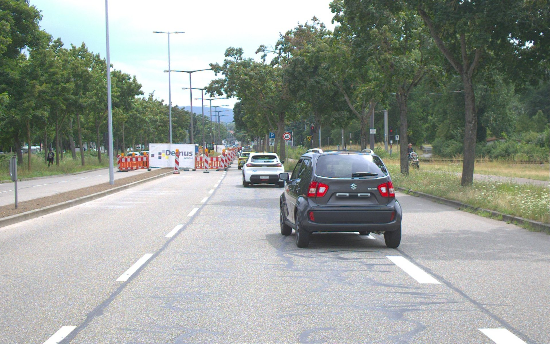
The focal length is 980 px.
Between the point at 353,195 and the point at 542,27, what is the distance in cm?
2008

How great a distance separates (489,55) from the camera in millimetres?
32179

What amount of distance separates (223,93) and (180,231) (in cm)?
6139

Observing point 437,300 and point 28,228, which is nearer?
point 437,300

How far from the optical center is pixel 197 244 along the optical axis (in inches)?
636

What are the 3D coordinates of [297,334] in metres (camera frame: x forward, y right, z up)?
(8.22, 0.20, -1.38)

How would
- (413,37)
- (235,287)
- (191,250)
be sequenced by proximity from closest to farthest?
(235,287)
(191,250)
(413,37)

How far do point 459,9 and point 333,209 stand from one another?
55.0 ft

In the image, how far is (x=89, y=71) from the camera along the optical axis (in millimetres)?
76098

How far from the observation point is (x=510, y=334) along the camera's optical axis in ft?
27.2

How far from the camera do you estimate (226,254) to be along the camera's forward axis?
14.6 meters

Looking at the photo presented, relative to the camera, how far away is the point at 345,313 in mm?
9318

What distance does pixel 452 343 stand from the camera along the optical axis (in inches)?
309

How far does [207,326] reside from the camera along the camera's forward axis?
8.75 metres

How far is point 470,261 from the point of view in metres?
14.0

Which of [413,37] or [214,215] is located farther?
[413,37]

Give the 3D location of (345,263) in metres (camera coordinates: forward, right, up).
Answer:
(13.58, 0.99, -1.30)

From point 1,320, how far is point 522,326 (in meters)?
4.64

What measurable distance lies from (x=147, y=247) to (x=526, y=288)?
6.49 meters

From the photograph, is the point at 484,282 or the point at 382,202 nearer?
the point at 484,282

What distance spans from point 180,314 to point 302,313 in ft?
3.84

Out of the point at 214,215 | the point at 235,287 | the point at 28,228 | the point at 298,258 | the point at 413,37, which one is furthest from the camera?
the point at 413,37

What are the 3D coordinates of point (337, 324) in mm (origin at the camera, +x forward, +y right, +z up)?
(8664, 564, -1363)
